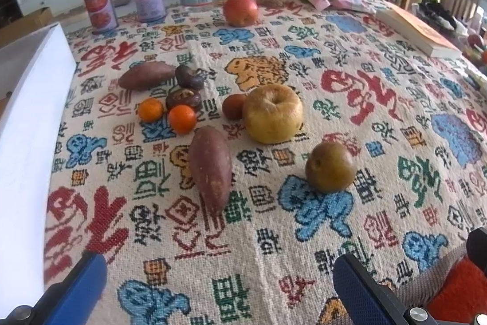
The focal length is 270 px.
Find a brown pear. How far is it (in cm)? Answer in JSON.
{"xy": [331, 167], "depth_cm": 22.6}
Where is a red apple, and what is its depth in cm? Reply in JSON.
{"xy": [241, 10], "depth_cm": 44.0}
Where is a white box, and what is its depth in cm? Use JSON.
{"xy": [13, 167], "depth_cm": 21.1}
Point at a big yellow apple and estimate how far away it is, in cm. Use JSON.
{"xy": [273, 113], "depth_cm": 25.5}
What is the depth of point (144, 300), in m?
0.206
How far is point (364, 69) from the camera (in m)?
0.379
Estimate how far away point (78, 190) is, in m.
0.276
